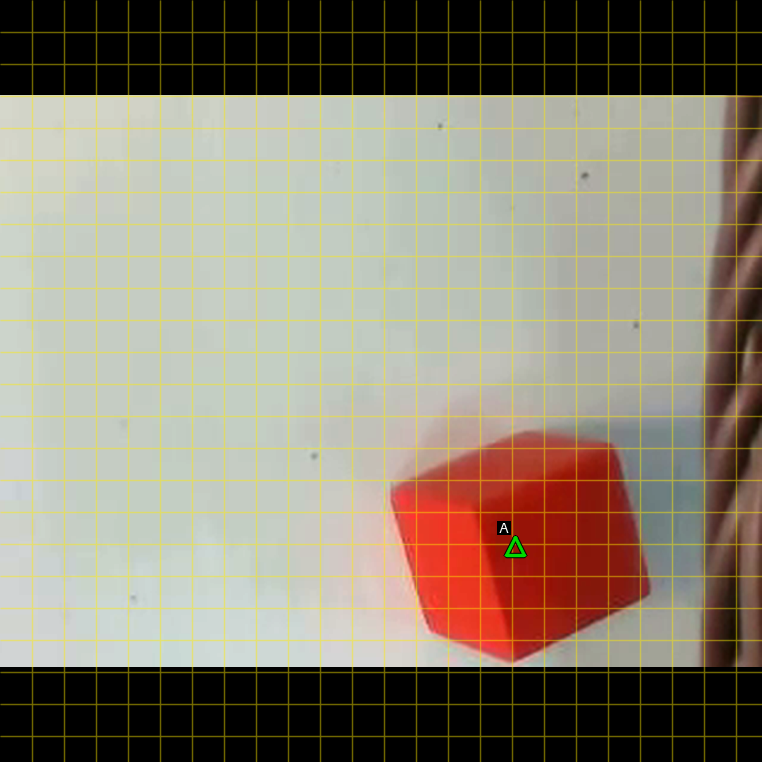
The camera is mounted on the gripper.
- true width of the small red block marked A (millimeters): 39
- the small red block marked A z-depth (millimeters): 236
